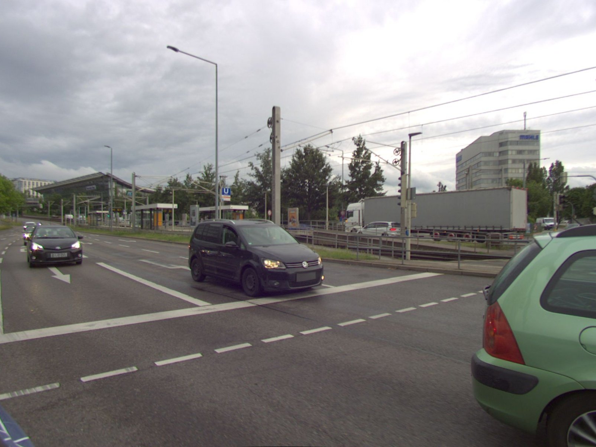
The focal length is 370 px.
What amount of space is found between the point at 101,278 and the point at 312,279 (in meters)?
6.84

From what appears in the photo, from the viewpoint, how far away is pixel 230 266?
8.35 metres

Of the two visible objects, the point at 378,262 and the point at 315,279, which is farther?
the point at 378,262

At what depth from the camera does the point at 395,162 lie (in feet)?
94.6

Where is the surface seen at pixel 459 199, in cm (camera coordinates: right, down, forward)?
(1265, -180, 2954)

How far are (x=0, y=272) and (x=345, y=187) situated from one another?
40.0 metres

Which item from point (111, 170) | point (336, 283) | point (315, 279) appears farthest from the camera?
point (111, 170)

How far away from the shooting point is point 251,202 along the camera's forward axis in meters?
65.4

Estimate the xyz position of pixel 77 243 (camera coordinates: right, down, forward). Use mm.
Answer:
(-8598, 749, 14201)

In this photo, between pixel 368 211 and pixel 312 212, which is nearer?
pixel 368 211

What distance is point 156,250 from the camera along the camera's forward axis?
2196cm

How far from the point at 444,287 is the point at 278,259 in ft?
13.7

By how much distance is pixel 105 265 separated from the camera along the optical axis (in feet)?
46.7

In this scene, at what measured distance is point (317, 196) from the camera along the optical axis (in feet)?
192

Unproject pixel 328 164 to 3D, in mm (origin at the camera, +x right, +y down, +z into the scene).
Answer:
(4502, -8519, 54947)

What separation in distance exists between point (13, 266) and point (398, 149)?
985 inches

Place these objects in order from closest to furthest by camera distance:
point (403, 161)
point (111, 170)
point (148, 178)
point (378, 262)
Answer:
point (378, 262) → point (403, 161) → point (148, 178) → point (111, 170)

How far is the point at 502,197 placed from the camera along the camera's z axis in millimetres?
27057

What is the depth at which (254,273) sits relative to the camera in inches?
304

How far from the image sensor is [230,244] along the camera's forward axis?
26.9ft

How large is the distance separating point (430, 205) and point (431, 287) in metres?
24.0

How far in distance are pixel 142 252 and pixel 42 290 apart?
11.9m

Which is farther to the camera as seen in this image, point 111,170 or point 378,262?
point 111,170
